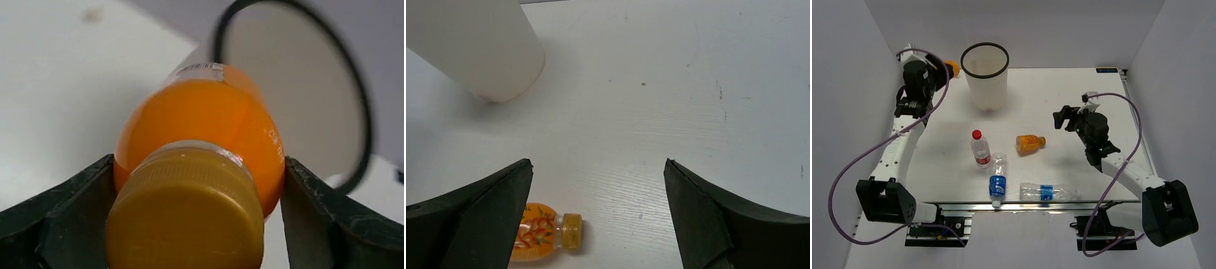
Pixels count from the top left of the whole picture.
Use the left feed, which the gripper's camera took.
How big is the gap between the gripper tips and the orange bottle near (202, 129), in inches? Return JSON.
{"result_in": 1.5}
